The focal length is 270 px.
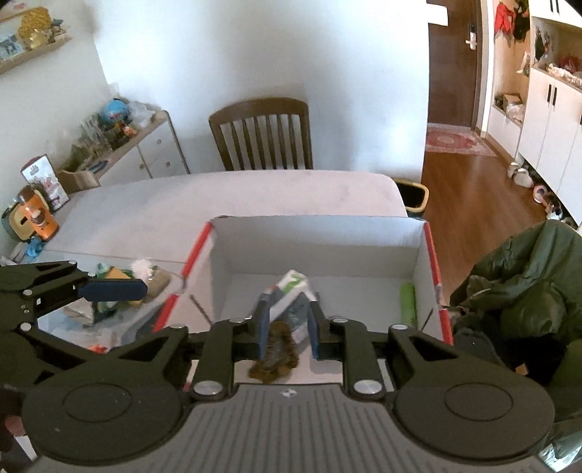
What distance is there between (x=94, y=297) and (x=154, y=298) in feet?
0.854

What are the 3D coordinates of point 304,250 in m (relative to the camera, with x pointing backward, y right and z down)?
(-0.362, 0.021, 0.010)

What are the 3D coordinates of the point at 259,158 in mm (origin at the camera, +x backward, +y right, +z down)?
(-1254, -138, -402)

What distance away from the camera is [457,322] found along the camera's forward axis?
1.821 feet

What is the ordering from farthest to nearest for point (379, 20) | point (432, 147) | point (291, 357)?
point (432, 147) → point (379, 20) → point (291, 357)

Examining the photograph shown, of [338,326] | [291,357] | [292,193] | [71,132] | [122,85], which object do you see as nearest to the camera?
[338,326]

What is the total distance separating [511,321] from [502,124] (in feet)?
7.875

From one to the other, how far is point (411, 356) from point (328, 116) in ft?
4.127

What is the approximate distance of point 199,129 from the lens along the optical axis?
50.61 inches

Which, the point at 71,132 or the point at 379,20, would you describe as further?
the point at 71,132

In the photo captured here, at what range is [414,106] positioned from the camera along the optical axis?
3.371 feet

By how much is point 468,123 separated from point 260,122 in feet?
8.151

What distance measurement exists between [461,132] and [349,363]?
3069 millimetres

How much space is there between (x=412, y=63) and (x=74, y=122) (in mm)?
1545

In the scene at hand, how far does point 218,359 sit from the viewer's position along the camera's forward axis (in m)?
0.069

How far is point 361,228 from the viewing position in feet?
1.049

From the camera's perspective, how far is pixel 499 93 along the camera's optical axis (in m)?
1.753

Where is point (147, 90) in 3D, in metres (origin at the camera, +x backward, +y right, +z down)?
(-1.132, -0.747, -0.807)

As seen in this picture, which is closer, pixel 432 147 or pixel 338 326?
pixel 338 326

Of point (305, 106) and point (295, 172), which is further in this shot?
point (305, 106)

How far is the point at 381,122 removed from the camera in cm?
112.5

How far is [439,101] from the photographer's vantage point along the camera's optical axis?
7.200 ft

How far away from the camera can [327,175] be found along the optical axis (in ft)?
1.901
